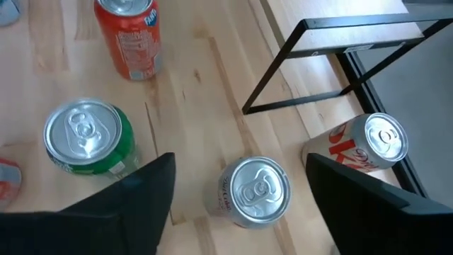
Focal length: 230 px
Query: Along the camera's left-right direction, which way would the white-and-red can @ column 371, row 144 have to move to get closer to the orange-red can @ column 131, row 35: right or left?
Result: left
Query: Poking the white-and-red can @ column 371, row 144 so it moves toward the image's vertical centre line: right or left side?
Result: right
Query: Placing cropped thumbnails of the silver-topped can @ column 251, row 191 and the green can @ column 88, row 138 side by side in their original left-to-right order, which would be at the right end, the green can @ column 88, row 138 or the silver-topped can @ column 251, row 191?
Result: the silver-topped can
Query: If a finger tracing straight across the picture must touch the silver-topped can @ column 251, row 191 before the orange-red can @ column 131, row 35, does it start from the left or right?
Result: right
